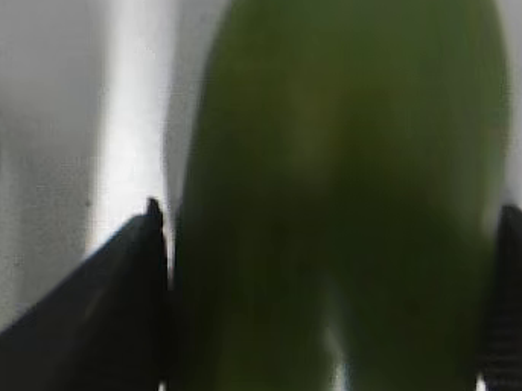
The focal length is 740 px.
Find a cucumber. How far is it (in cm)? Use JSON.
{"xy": [350, 146], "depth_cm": 9.4}
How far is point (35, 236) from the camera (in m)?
0.143
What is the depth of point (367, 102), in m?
0.094
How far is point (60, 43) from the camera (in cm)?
12.4
